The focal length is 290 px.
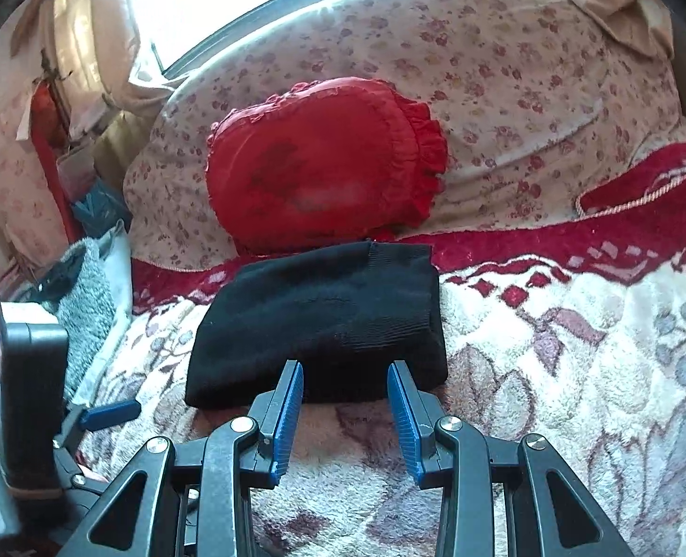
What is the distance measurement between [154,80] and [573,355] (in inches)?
46.91

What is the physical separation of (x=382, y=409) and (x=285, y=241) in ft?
1.118

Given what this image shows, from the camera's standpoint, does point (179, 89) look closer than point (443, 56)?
No

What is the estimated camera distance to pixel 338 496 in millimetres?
131

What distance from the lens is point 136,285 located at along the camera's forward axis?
0.528 meters

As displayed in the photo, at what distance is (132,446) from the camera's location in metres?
0.197

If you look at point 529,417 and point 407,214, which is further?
point 407,214

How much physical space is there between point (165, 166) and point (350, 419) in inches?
33.42

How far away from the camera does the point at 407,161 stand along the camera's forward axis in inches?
15.13

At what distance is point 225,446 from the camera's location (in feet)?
0.207

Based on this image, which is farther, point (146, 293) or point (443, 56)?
point (146, 293)

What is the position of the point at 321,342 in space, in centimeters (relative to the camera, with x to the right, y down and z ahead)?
(-1.2, 3.7, 16.5)

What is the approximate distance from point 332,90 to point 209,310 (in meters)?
0.349

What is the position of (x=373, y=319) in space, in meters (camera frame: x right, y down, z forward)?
(0.018, 0.024, 0.168)

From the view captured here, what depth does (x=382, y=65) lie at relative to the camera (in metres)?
0.437

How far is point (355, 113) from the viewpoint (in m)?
0.365

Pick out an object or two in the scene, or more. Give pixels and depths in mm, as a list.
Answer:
- red frilled pillow (324, 165): 394 mm
- floral bolster (503, 81): 387 mm

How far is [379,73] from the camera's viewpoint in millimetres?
442
